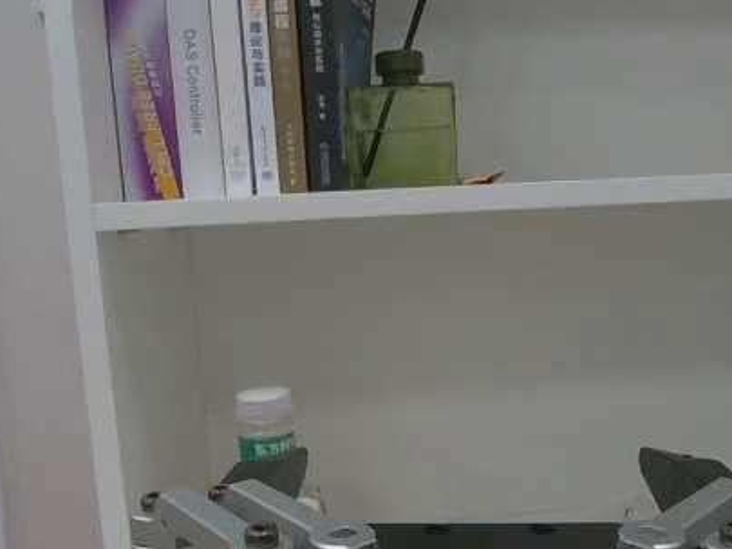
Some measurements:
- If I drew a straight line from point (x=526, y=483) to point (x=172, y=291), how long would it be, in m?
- 0.415 m.
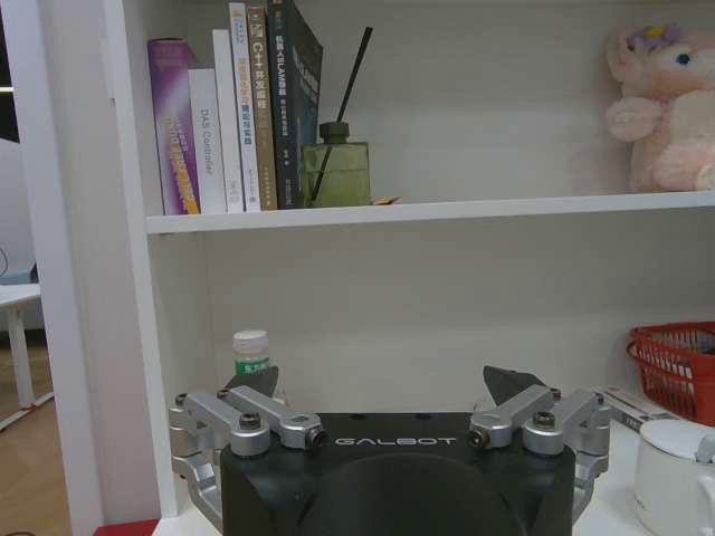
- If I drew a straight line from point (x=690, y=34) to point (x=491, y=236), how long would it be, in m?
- 0.415 m.
